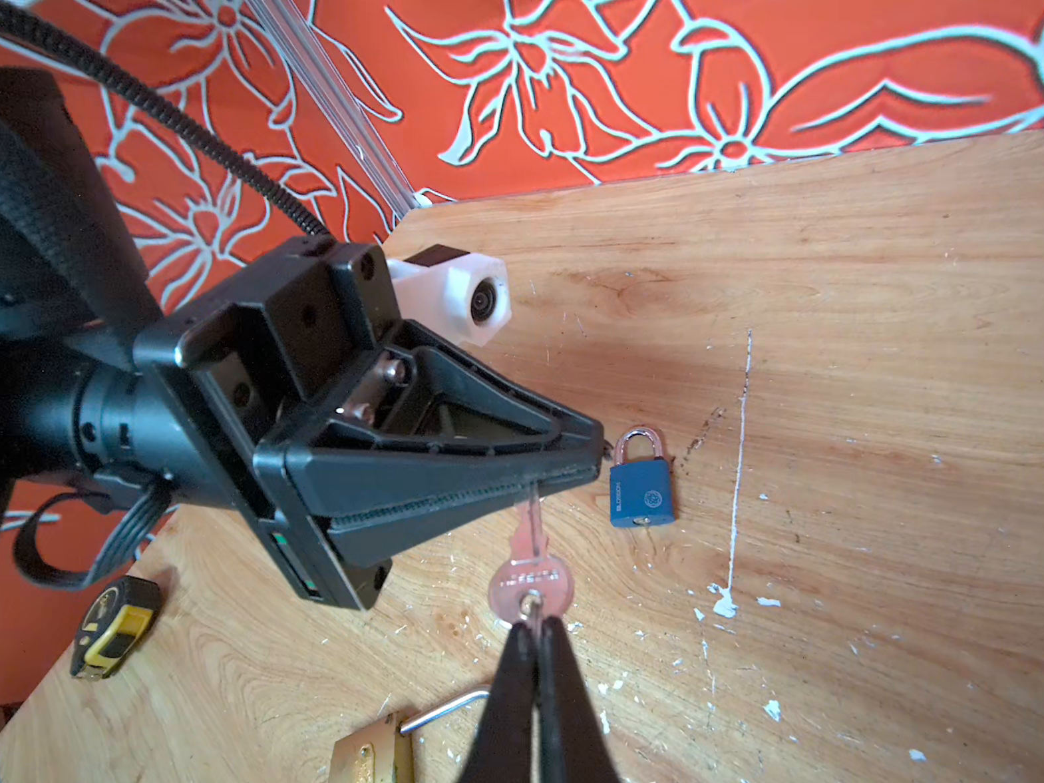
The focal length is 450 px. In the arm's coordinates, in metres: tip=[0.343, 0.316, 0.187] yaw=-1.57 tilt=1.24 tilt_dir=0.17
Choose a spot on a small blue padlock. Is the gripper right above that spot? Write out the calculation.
Small blue padlock: pixel (643, 478)
Where the gripper would land: (532, 641)
Error right in the picture ≈ 0.002 m
Error up in the picture ≈ 0.119 m
Picture right, in the arm's axes = (cos(yaw), sin(yaw)) = (cos(-1.57), sin(-1.57)) = (0.001, -1.000)
Picture up, in the arm's axes = (-sin(yaw), cos(yaw)) = (1.000, 0.001)
Move = error right · picture right + error up · picture up = 0.002 · (0.001, -1.000) + 0.119 · (1.000, 0.001) = (0.119, -0.002) m
Goal = tip + move = (0.343, 0.316) + (0.119, -0.002) = (0.462, 0.314) m
Length of the move = √(0.119² + (-0.002)²) = 0.119 m
Lined up (within 0.02 m)? 0.119 ≥ 0.02, so no
